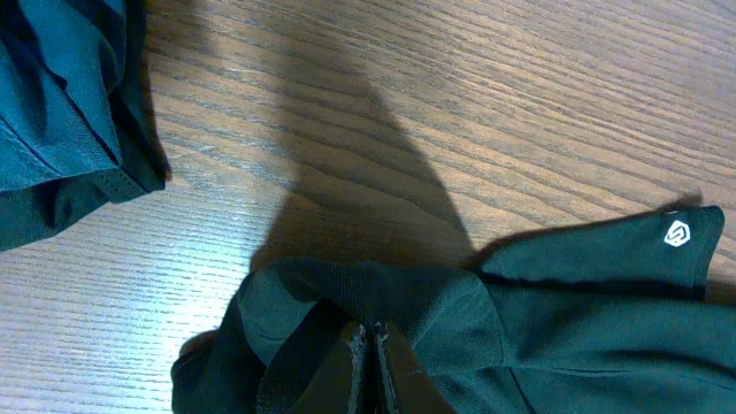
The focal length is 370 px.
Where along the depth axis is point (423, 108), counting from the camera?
Maybe 23.1 centimetres.
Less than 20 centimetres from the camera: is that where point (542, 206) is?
no
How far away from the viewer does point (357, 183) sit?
Point (357, 183) sits about 22.8 centimetres away.
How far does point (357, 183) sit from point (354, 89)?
approx 5.6 centimetres
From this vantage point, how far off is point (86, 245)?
19.9 centimetres, roughly.
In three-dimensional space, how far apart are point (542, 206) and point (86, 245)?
27.9 centimetres or so.
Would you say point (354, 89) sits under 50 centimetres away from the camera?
yes
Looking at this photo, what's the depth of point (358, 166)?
Somewhere near 22.6 centimetres.
